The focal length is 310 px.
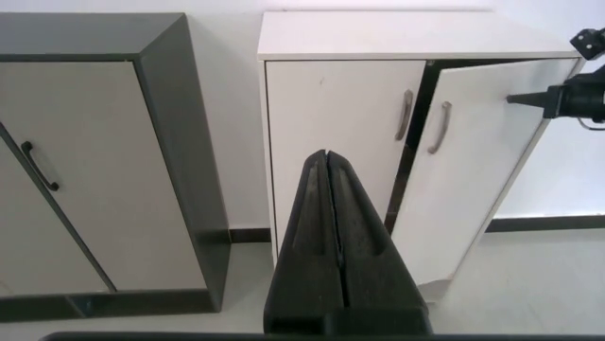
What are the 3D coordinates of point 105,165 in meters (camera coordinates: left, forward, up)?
(0.350, 0.564, 0.015)

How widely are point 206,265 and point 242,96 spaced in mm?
436

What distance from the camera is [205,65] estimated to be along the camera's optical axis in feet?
2.423

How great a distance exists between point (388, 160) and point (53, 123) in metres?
0.570

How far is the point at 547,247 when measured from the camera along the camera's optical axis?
1.118m

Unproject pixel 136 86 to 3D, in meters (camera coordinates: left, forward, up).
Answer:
(0.245, 0.470, 0.129)

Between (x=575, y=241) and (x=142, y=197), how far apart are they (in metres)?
1.417

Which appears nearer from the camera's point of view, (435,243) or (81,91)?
(81,91)

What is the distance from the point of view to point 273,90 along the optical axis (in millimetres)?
482

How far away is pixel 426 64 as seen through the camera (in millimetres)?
487

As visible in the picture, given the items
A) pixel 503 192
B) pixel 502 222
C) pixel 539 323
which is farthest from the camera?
pixel 502 222

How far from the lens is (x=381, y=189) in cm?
63.9

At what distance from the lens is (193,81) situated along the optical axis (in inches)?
27.89

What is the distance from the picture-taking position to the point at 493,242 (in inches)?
44.36

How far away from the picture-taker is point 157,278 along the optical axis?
80.8 cm

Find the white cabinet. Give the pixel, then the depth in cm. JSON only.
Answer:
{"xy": [415, 34], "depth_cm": 53.8}

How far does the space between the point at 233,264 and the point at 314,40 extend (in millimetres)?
808

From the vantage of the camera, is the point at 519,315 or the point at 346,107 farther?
the point at 519,315

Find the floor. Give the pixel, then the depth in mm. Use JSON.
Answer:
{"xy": [547, 283], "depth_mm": 1031}
